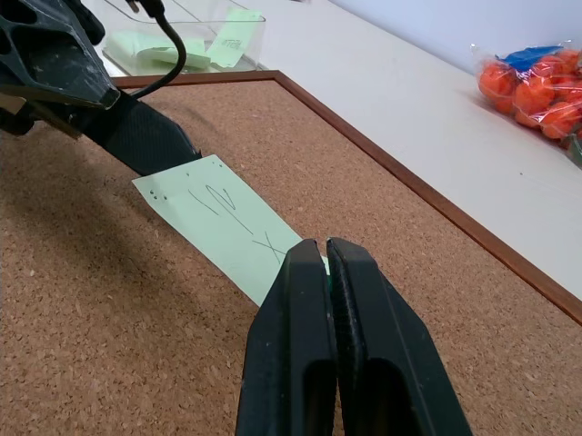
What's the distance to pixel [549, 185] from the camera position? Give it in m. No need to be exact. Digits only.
0.38
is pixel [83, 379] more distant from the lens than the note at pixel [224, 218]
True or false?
false
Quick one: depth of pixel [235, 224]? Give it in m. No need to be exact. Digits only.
0.20
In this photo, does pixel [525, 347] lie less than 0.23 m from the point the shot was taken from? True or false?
true
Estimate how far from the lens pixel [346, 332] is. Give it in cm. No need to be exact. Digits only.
7
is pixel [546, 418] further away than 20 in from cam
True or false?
false
